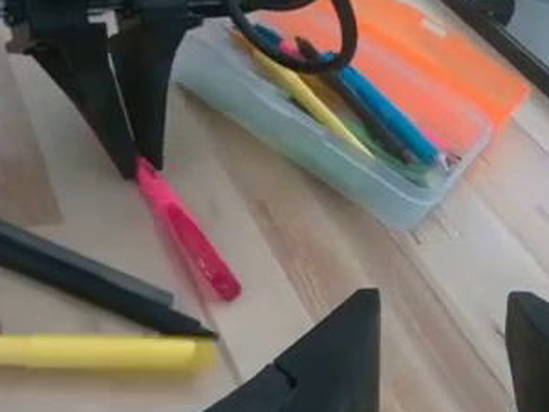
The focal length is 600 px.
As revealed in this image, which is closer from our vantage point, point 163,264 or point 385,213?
point 163,264

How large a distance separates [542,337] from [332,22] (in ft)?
1.361

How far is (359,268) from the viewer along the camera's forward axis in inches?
12.40

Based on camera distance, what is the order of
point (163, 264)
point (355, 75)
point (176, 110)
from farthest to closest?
point (355, 75), point (176, 110), point (163, 264)

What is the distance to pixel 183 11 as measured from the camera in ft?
1.016

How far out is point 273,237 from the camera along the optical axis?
1.034ft

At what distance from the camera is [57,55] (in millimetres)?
291

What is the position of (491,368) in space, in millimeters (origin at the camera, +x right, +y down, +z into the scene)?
(109, 83, 287)

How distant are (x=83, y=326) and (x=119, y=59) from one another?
0.478 ft

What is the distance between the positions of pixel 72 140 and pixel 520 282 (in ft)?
0.868

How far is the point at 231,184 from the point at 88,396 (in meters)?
0.142

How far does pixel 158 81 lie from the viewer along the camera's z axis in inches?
12.30

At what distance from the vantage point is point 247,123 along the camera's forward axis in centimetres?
36.5

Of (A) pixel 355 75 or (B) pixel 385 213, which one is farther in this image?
(A) pixel 355 75

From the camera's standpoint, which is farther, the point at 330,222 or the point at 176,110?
the point at 176,110

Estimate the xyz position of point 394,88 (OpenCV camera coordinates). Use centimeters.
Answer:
(8.8, -8.6, 43.0)

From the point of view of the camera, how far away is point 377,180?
32.7 centimetres

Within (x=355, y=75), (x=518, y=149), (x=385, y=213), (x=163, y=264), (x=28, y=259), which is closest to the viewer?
(x=28, y=259)

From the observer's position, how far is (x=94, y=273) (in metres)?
0.258

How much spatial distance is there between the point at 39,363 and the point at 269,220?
0.135 metres

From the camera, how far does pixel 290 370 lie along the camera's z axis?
0.074 metres

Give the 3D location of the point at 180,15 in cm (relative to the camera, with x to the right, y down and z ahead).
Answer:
(-4.5, -9.3, 30.7)

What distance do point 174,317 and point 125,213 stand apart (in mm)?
68
